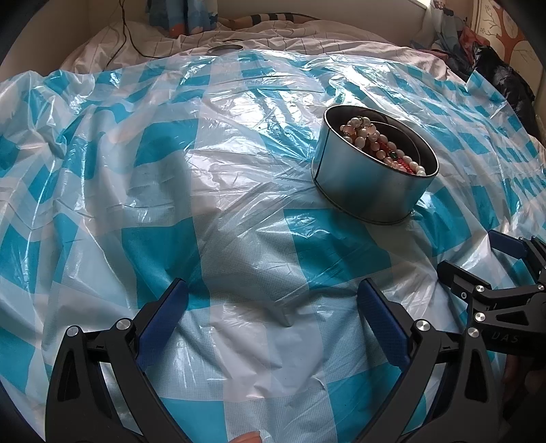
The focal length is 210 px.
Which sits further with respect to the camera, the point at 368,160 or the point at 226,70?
the point at 226,70

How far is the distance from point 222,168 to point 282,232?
61 mm

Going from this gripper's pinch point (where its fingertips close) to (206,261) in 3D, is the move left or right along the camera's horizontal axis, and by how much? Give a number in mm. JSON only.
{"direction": "left", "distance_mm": 35}

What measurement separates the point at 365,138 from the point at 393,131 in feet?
0.131

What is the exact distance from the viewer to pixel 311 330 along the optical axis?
0.308 ft

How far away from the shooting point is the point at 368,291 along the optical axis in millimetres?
91

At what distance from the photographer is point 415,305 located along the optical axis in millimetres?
94

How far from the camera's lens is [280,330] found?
3.76 inches

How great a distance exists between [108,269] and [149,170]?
7.6cm

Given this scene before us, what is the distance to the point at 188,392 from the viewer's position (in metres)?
0.069

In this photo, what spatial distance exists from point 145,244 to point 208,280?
0.151ft

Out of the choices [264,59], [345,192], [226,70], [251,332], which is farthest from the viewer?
[264,59]

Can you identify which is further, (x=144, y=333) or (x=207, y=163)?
(x=207, y=163)

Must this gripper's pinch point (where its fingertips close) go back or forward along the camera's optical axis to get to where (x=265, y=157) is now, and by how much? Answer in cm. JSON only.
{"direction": "forward", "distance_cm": 2.4}

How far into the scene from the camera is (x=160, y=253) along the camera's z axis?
111 millimetres

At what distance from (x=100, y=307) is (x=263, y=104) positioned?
0.239 m

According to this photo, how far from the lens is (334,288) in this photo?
10.3cm

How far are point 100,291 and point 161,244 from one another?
5.4 centimetres

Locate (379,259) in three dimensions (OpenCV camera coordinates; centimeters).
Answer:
(6.3, 2.1, 11.0)

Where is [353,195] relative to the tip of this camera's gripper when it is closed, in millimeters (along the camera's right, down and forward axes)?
(55, -53, 2)

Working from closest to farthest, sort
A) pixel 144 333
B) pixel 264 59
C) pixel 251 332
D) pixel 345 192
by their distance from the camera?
pixel 144 333
pixel 251 332
pixel 345 192
pixel 264 59

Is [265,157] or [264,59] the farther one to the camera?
[264,59]

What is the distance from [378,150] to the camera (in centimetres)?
14.8

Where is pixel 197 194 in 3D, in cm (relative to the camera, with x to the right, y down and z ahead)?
(-4.5, -1.7, 12.1)

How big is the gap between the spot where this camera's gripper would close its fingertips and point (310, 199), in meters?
0.057

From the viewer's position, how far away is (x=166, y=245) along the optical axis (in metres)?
0.113

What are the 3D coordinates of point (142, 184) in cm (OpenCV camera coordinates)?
(-9.2, -2.7, 12.8)
